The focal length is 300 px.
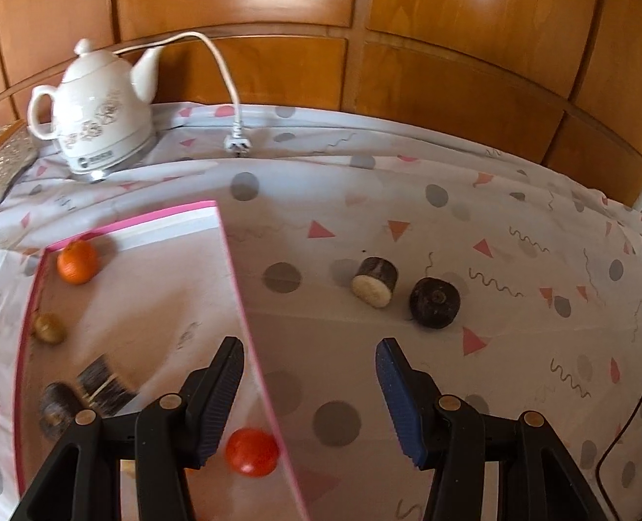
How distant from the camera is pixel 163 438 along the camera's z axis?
0.056 meters

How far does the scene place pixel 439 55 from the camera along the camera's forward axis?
1.093 ft

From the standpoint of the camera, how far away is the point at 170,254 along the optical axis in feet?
0.783

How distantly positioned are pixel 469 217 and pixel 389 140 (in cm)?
15.7

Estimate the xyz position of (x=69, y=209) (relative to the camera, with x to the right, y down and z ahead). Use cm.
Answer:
(-30.7, -6.5, 26.9)

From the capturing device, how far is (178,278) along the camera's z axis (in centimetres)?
22.5

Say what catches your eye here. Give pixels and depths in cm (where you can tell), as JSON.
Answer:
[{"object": "pink-rimmed tray", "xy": [233, 266]}, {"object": "white teapot-shaped kettle", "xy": [98, 126], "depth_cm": 27.1}, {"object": "small brown fruit", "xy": [48, 328]}, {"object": "red tomato", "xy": [252, 452], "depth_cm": 12.9}]

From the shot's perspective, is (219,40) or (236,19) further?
(219,40)

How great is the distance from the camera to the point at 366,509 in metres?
0.132

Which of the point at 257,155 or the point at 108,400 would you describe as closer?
the point at 108,400

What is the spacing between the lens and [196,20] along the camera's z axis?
30.3cm

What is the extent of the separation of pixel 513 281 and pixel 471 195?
12.6cm

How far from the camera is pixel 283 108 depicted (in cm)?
39.8

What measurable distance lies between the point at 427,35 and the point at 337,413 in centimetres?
45.3

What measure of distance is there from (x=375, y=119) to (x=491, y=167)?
0.196m

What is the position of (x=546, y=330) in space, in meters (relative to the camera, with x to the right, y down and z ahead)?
(0.227, 0.069, 0.233)

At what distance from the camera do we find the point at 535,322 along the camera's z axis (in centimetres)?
23.9

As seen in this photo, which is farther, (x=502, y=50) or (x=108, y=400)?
(x=502, y=50)
